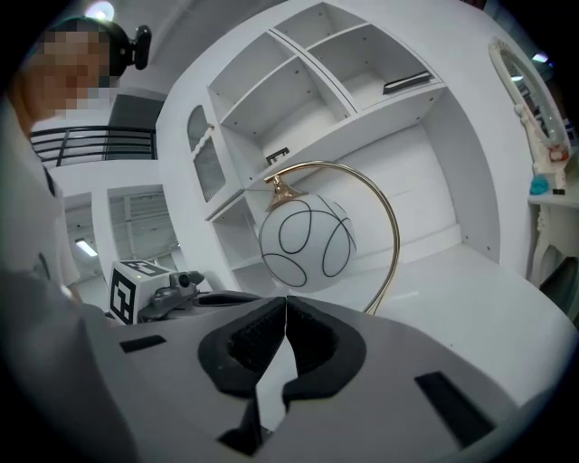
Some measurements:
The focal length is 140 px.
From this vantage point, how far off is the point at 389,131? approx. 0.37 m
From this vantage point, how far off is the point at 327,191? approx. 0.57 m
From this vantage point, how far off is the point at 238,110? approx. 0.42 m
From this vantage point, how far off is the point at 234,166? approx. 0.45 m
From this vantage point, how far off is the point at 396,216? approx. 0.46 m
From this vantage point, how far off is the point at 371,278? approx. 0.48 m
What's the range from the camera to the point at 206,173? approx. 0.53 m
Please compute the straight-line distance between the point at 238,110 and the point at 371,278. approx. 0.85 m
